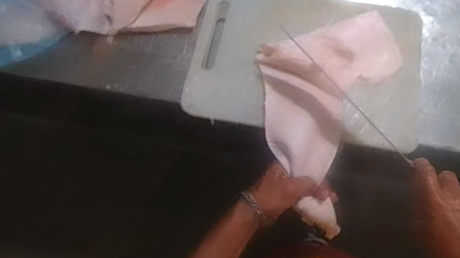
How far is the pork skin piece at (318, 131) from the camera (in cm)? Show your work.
Edge pixels: (380, 14), (304, 221)
True span ≈ 31.1 cm
Span in pixels = √((380 - 304)² + (221 - 14)²) = 221 px
Focal length ≈ 390 px
Depth = focal length × true span / span in pixels = 390 × 31.1 / 221 = 54.9 cm
